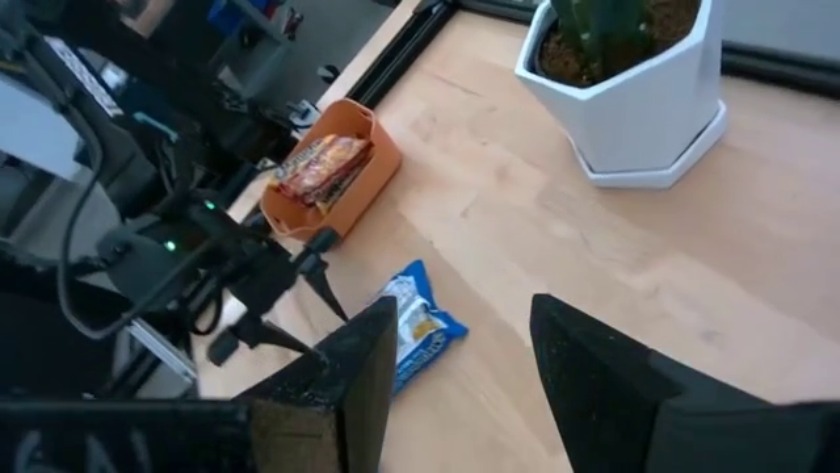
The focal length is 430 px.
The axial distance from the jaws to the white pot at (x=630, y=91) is 20.2 centimetres.
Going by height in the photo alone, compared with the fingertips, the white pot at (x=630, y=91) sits higher.
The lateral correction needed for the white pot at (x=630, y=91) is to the right.
